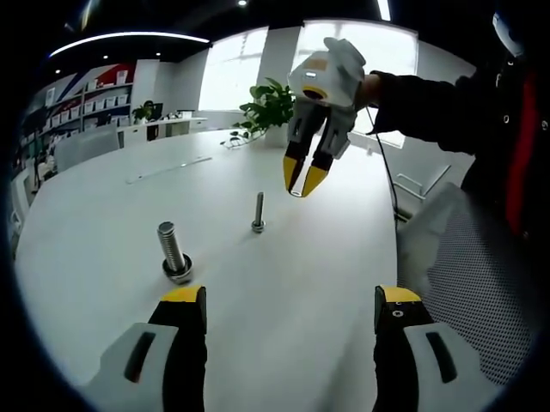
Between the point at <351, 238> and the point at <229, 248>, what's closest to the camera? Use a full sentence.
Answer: In the comparison between the point at <351, 238> and the point at <229, 248>, the closer to the camera is the point at <229, 248>.
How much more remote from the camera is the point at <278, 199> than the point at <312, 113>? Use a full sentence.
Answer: With the point at <312, 113> set to zero depth, the point at <278, 199> sits at 15.6 cm.
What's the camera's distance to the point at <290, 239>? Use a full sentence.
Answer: From the viewpoint of this photo, the point at <290, 239> is 26.0 cm away.
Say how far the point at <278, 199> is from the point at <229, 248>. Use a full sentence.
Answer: The distance separating the point at <278, 199> and the point at <229, 248> is roughly 16.9 cm.
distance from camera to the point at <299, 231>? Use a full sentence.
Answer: The range from the camera to the point at <299, 231> is 28.1 cm.
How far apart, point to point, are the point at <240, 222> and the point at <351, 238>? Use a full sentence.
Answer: Between the point at <240, 222> and the point at <351, 238>, the distance is 18.2 cm.
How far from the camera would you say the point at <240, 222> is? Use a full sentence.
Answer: Seen from the camera, the point at <240, 222> lies at a depth of 27.5 cm.
